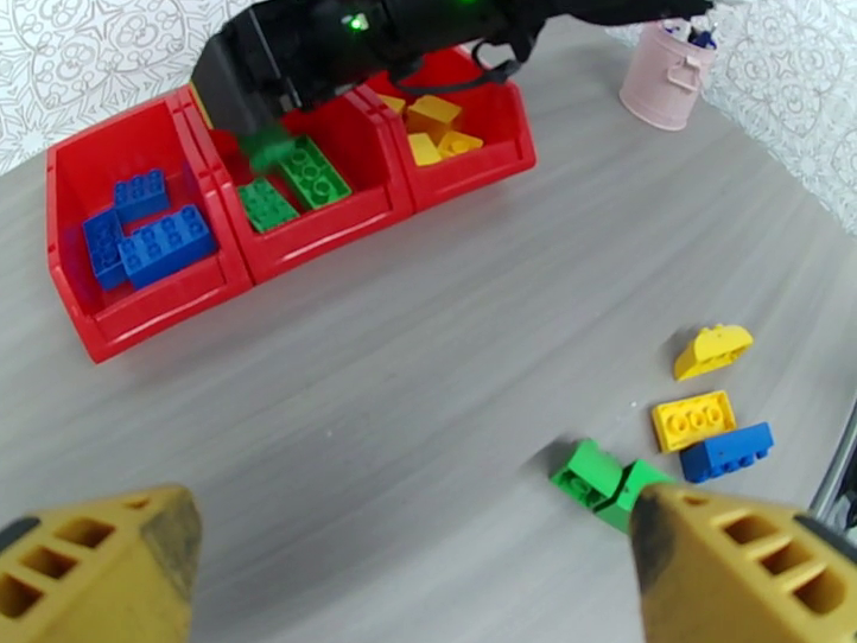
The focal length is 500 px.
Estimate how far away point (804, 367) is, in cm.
31.9
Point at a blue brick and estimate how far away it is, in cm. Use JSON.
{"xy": [139, 196], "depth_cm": 35.2}
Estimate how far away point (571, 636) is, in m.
0.209
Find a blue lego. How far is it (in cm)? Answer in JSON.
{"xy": [723, 453], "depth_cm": 24.5}
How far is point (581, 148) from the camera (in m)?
0.455
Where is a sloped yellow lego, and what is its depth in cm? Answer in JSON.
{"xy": [716, 347], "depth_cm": 29.2}
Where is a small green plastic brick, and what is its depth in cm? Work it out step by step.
Location: (308, 171)
Opposite edges: (294, 189), (328, 163)
Size in pixels = √((328 - 294)² + (189 - 163)²) = 43 px
Actual size ≈ 3.3 cm
Depth = focal length · actual size / size in pixels = 500 · 3.3 / 43 = 38.4 cm
